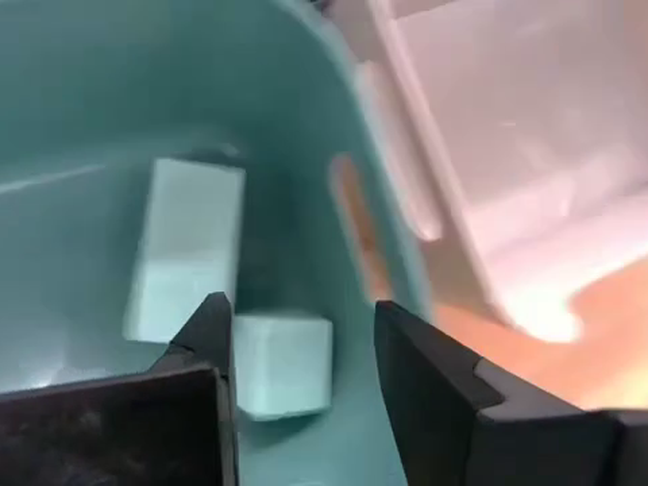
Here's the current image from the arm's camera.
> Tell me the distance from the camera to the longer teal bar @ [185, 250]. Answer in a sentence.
The longer teal bar @ [185, 250] is at a depth of 5.6 in.
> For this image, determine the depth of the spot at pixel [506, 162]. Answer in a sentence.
The spot at pixel [506, 162] sits 8.4 in from the camera.
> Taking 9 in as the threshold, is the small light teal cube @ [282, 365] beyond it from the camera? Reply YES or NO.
NO
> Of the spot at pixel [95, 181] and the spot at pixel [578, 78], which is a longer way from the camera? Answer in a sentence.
From the camera's viewpoint, the farther of the spot at pixel [95, 181] and the spot at pixel [578, 78] is the spot at pixel [578, 78].
